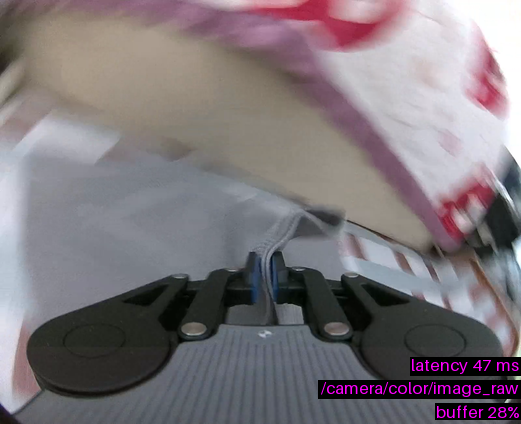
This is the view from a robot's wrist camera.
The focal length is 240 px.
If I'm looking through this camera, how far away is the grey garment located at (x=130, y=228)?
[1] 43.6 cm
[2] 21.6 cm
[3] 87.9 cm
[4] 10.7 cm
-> 2
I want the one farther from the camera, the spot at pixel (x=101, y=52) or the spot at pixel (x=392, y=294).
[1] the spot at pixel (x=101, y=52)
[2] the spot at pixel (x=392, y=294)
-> 1
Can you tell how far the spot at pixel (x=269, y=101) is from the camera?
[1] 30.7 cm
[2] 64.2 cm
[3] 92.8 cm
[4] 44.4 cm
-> 1
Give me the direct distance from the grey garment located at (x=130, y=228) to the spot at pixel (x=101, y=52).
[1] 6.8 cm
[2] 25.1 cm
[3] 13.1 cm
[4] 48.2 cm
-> 2
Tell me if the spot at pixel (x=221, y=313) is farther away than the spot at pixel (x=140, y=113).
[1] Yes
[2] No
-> 2
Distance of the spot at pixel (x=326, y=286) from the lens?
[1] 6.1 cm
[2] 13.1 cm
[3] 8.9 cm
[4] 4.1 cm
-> 3
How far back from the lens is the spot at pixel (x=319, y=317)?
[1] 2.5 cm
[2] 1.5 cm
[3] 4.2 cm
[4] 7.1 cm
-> 4
